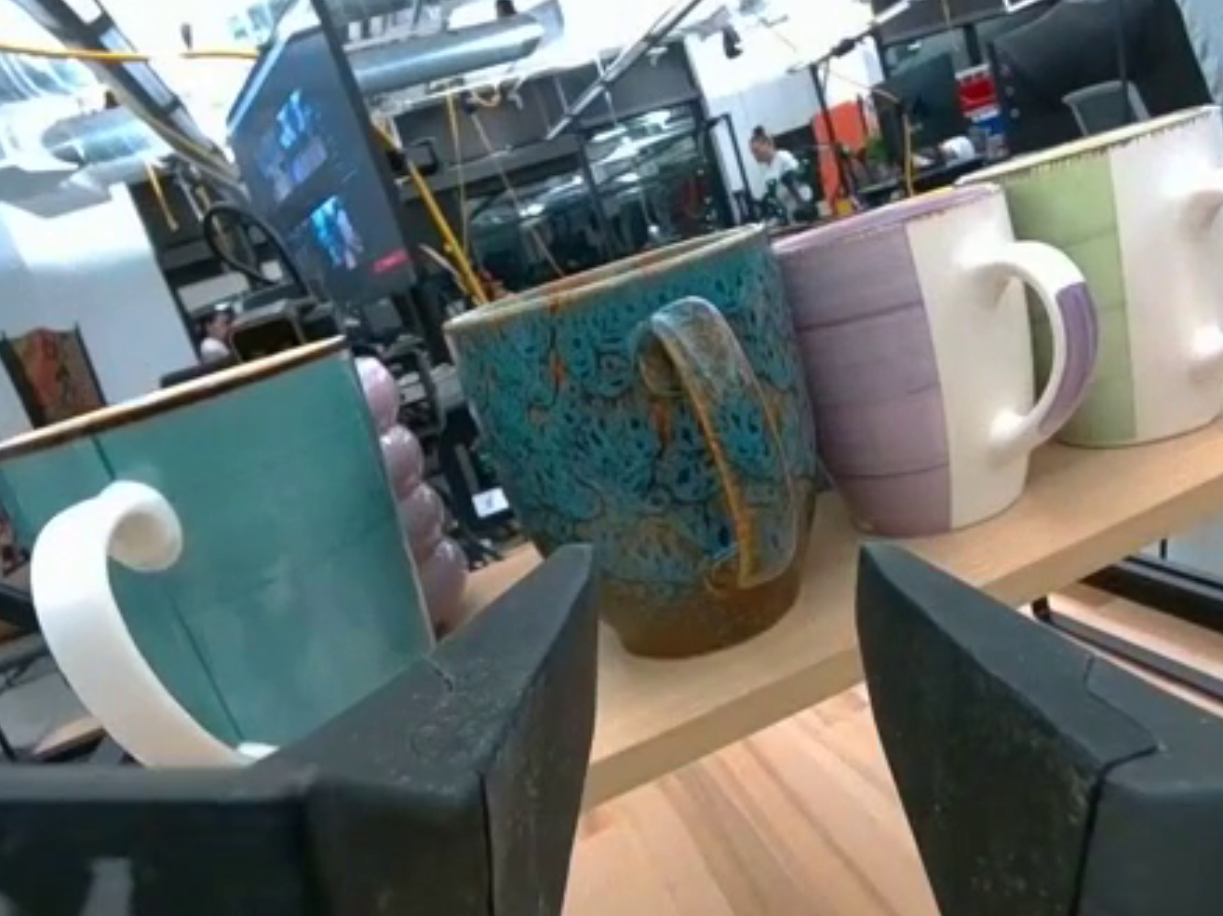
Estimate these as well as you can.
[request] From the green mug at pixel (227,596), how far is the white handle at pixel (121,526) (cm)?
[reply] 3.2 centimetres
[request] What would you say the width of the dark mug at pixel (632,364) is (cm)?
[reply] 8.9 centimetres
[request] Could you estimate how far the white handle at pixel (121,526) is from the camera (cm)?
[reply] 19.8 centimetres
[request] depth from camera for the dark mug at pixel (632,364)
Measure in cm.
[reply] 22.5 centimetres
